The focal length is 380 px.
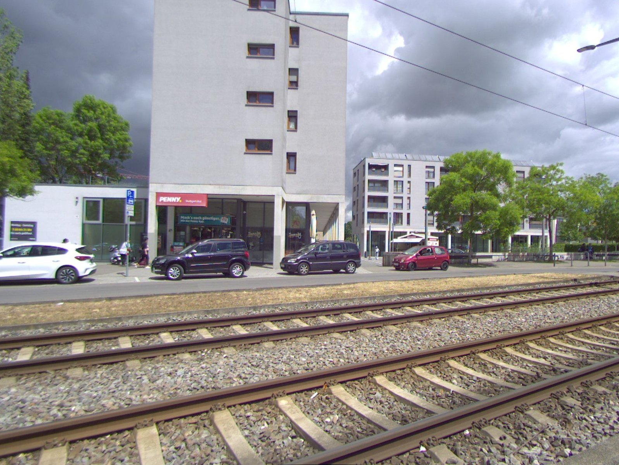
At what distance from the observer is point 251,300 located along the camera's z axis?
30.5 feet

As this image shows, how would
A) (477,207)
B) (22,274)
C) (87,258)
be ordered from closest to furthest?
1. (22,274)
2. (87,258)
3. (477,207)

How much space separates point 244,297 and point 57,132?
4201 cm

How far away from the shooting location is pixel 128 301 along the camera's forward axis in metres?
8.94

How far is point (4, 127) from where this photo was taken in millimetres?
32094

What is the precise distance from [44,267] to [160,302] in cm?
801

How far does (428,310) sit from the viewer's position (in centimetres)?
830

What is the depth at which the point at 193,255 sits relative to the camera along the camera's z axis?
641 inches

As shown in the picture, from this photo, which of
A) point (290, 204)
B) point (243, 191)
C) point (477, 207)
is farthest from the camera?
point (477, 207)

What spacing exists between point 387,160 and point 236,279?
188ft

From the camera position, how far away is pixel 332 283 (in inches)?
513

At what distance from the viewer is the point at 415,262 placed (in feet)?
72.4

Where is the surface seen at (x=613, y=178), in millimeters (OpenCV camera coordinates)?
(32586, -5536, 39520)

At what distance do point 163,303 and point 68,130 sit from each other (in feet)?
142

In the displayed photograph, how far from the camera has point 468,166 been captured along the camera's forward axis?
2516 cm

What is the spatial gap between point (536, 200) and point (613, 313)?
2484 centimetres

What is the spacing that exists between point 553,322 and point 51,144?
49.6 metres

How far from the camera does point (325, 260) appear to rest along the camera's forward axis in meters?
19.1

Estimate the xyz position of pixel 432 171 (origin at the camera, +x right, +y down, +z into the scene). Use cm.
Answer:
(2251, -1070, 6896)

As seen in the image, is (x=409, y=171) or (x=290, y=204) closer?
(x=290, y=204)

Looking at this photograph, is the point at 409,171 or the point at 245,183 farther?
the point at 409,171

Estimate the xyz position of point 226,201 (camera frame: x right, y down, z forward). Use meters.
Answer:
(-6.09, -2.21, 28.48)

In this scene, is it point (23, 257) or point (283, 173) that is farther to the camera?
point (283, 173)
